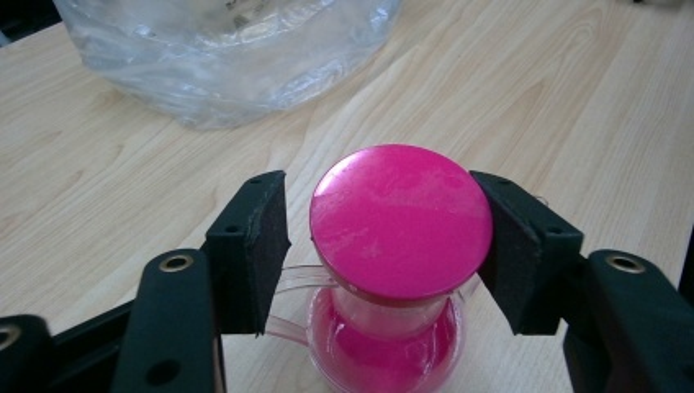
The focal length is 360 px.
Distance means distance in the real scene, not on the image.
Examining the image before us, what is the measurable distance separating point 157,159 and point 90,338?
22.4 centimetres

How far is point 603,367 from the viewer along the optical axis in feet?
0.21

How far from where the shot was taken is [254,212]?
8.5 cm

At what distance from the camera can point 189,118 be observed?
27.7 centimetres

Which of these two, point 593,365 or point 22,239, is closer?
point 593,365

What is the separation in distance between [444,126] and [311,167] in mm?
106

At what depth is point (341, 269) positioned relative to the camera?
79mm

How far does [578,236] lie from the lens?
7.2cm

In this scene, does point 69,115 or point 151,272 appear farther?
point 69,115

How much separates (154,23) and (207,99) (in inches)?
2.25

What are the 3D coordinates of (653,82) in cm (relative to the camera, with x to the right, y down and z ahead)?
(25.4, -9.5, 29.2)

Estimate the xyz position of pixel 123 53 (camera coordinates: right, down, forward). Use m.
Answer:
(-0.157, -0.101, 0.247)

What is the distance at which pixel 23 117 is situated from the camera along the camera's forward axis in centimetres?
30.0

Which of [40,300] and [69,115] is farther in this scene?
[69,115]

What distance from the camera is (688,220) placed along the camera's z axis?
0.700 ft

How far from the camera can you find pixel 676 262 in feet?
0.65

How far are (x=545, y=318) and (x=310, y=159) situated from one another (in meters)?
0.20
